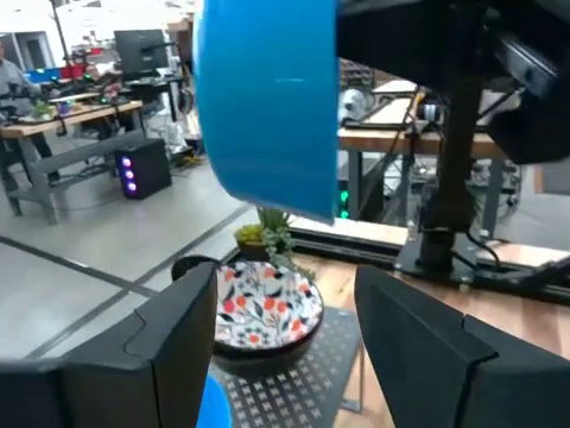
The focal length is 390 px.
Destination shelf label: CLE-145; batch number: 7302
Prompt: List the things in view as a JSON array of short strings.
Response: ["black gripper fingers", "blue object", "floral-patterned dish", "black round container", "green plant", "grey perforated mat", "wooden table", "black box with glowing lights", "workbench", "person"]

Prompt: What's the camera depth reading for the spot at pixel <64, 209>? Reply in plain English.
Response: The depth is 362.3 cm.

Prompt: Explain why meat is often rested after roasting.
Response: Resting lets the juices settle so that less runs out when the meat is cut.

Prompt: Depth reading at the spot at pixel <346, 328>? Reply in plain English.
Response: It's about 39.6 cm away.

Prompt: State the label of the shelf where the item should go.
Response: CLE-145

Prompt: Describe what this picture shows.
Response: A gripper's black fingers reach over a wooden table with a floral-patterned dish in a black container, a small plant and a large blue object, with a workshop behind.

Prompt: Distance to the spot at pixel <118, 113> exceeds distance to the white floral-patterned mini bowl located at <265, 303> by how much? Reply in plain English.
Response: About 323.6 cm.

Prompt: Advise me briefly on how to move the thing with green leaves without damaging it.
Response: Hold its base, not the leaves.

